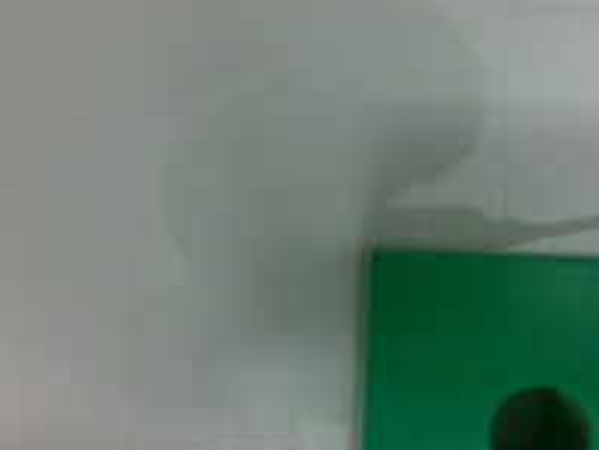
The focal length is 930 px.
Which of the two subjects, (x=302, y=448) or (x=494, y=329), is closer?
(x=494, y=329)

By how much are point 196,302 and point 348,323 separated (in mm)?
30

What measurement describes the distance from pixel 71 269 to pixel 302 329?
47 millimetres

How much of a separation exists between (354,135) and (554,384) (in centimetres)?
13.8

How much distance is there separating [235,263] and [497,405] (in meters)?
0.127

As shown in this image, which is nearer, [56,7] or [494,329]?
[494,329]

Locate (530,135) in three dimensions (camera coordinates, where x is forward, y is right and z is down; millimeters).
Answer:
(183, 46, -18)

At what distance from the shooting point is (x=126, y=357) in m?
0.185

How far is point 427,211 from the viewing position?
18.3 centimetres

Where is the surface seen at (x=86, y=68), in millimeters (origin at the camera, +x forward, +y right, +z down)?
(184, -41, -30)

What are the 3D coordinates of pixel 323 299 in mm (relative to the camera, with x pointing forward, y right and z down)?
(184, 5, 15)

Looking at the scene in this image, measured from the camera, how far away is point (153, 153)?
184 millimetres

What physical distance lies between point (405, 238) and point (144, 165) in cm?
5.3

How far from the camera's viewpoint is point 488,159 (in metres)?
0.183

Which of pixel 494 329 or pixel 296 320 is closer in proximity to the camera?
pixel 494 329

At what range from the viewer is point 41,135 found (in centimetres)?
18.5

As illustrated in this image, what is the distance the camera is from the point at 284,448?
0.604 feet

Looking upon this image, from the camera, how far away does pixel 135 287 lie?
184mm

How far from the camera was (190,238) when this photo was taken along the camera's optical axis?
0.605 ft

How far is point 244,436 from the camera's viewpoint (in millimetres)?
184

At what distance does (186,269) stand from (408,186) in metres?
0.047
